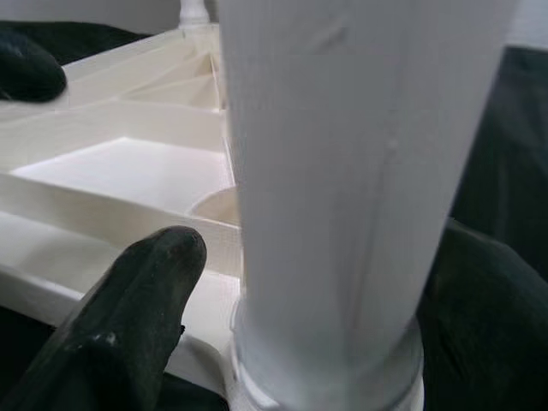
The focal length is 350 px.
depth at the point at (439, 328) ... 3.0 inches
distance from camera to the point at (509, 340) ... 2.4 inches
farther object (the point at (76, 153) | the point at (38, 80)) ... the point at (76, 153)
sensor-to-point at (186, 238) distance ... 3.4 inches
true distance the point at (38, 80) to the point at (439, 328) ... 4.9 inches
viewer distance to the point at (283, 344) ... 2.6 inches
